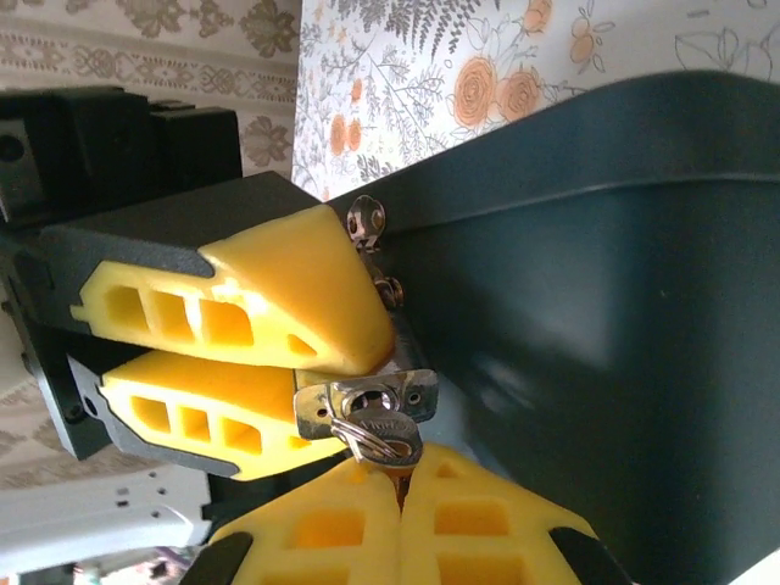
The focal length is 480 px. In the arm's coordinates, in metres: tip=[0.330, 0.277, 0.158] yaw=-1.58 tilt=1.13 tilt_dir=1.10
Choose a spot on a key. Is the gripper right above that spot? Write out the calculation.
Key: pixel (390, 449)
Going straight down, the gripper lands at: (769, 385)
Error right in the image ≈ 0.006 m, ignoring height (the point only appears left of the landing spot because of the viewpoint)
Error up in the image ≈ 0.008 m, ignoring height (the point only appears below the landing spot because of the viewpoint)
Image right, in the arm's axes = (cos(yaw), sin(yaw)) = (cos(-1.58), sin(-1.58)) = (-0.009, -1.000)
Image up, in the arm's axes = (-sin(yaw), cos(yaw)) = (1.000, -0.009)
Move = error right × image right + error up × image up = 0.006 × (-0.009, -1.000) + 0.008 × (1.000, -0.009) = (0.008, -0.006) m
Goal = tip + move = (0.330, 0.277) + (0.008, -0.006) = (0.338, 0.271) m
Distance to move = √(0.008² + (-0.006)²) = 0.010 m
Lined up (within 0.02 m)? 0.010 < 0.02, so yes
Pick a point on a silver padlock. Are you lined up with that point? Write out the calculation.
Silver padlock: pixel (363, 402)
Going straight down, the gripper lands at: (769, 385)
Error right in the image ≈ -0.001 m
Error up in the image ≈ 0.015 m, ignoring height (the point only appears below the landing spot because of the viewpoint)
Image right, in the arm's axes = (cos(yaw), sin(yaw)) = (cos(-1.58), sin(-1.58)) = (-0.009, -1.000)
Image up, in the arm's axes = (-sin(yaw), cos(yaw)) = (1.000, -0.009)
Move = error right × image right + error up × image up = -0.001 × (-0.009, -1.000) + 0.015 × (1.000, -0.009) = (0.015, 0.001) m
Goal = tip + move = (0.330, 0.277) + (0.015, 0.001) = (0.345, 0.278) m
Distance to move = √(0.015² + 0.001²) = 0.015 m
Lined up (within 0.02 m)? 0.015 < 0.02, so yes
